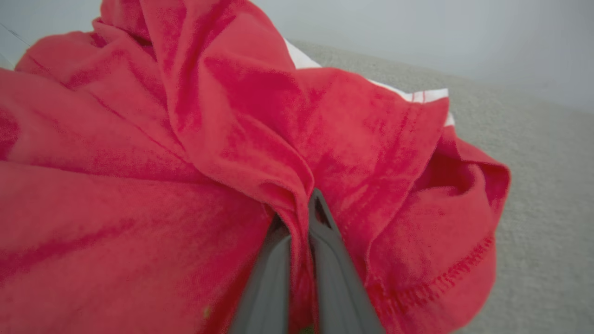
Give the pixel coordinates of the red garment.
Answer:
(185, 138)

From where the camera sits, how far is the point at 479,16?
265mm

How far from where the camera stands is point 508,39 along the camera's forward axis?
280 mm

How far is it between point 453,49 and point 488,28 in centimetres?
4.3

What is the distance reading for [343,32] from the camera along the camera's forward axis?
316 mm

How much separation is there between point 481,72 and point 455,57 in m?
0.052

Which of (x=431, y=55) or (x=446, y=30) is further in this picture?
(x=431, y=55)

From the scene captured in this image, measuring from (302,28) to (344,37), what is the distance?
61 millimetres

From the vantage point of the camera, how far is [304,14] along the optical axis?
11.91 inches

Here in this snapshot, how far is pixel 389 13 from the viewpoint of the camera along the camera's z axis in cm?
28.3

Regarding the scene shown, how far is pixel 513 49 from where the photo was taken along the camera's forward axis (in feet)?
0.949

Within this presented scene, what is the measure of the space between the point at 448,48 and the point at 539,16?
0.331 ft

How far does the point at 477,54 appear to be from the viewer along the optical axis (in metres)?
0.305

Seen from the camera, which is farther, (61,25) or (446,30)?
(61,25)

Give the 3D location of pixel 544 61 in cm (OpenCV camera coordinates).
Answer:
(34.6, -16.2, 29.3)

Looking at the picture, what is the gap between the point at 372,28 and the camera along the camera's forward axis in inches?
11.91

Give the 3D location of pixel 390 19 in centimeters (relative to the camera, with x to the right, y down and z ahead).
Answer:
(12.2, -20.6, 28.9)

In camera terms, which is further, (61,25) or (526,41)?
(61,25)
